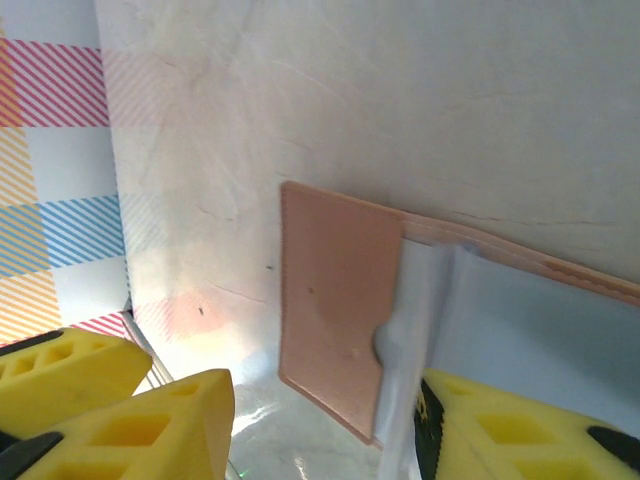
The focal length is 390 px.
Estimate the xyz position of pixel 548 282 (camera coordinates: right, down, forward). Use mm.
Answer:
(63, 11, 105)

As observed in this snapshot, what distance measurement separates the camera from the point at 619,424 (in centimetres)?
9.8

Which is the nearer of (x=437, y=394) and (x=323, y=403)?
(x=437, y=394)

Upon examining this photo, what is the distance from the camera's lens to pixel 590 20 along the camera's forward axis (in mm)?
88

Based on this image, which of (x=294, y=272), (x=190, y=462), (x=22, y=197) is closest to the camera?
(x=190, y=462)

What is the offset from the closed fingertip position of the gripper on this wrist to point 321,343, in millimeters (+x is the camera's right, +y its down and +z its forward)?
(1, 11, 84)

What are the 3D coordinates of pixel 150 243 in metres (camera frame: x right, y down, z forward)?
(-0.163, 0.002, 0.388)

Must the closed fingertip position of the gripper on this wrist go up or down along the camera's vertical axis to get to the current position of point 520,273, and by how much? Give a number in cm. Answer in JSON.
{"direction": "up", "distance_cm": 2.6}

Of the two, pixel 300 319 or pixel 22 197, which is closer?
pixel 300 319

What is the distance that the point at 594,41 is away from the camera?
0.088 metres

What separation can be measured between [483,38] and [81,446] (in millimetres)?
128

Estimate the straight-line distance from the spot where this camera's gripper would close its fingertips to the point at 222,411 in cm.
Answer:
2.3

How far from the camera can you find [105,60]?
39.4 cm

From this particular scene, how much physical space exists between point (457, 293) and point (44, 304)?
0.546 meters

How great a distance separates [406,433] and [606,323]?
0.091m

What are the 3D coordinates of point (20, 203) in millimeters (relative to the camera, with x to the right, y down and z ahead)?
(-338, -43, 445)

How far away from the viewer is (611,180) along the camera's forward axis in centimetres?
9.0

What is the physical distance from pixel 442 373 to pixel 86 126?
0.505 m

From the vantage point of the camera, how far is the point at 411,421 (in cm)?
15.5

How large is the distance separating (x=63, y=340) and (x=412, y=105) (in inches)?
6.18

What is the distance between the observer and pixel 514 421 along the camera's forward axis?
2.76 inches

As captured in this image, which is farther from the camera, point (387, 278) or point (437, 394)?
point (387, 278)

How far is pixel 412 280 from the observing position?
0.141 meters

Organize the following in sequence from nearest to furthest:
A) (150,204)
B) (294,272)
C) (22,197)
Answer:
(294,272)
(150,204)
(22,197)

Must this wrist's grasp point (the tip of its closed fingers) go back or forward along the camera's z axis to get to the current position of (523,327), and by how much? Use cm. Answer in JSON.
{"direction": "forward", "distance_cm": 2.0}

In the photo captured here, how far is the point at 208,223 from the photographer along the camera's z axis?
27.0 centimetres
